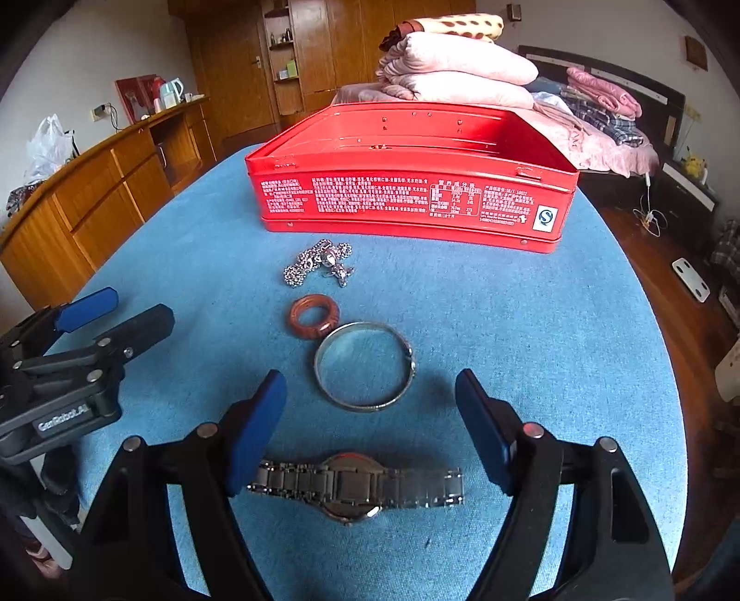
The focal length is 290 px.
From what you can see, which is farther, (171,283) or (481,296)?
(171,283)

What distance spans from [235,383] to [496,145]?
39.8 centimetres

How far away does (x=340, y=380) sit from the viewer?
13.4 centimetres

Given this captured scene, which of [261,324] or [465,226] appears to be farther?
[465,226]

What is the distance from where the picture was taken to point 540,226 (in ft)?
0.561

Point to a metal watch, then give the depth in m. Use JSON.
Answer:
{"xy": [356, 481], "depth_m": 0.094}

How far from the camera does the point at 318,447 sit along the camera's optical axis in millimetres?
112

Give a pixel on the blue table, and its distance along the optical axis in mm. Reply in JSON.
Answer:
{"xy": [532, 333], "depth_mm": 141}

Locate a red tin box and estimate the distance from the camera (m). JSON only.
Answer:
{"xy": [416, 199], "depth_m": 0.182}

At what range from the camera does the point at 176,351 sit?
0.152 metres

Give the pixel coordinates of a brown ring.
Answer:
(314, 319)

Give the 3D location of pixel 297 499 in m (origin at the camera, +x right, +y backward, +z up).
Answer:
(-0.030, -0.094, -0.081)

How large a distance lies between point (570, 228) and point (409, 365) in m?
0.207

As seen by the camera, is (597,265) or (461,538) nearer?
(461,538)

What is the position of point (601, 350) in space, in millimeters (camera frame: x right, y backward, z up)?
(137, -127, -28)

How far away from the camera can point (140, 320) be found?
107mm

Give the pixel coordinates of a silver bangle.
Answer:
(365, 365)

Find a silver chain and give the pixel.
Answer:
(296, 274)

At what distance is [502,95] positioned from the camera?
0.894m

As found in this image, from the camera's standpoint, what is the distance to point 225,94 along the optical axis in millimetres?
2595

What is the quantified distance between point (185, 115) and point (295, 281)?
2025 mm

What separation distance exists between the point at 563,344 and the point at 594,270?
0.090 metres

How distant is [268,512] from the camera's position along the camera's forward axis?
91 millimetres
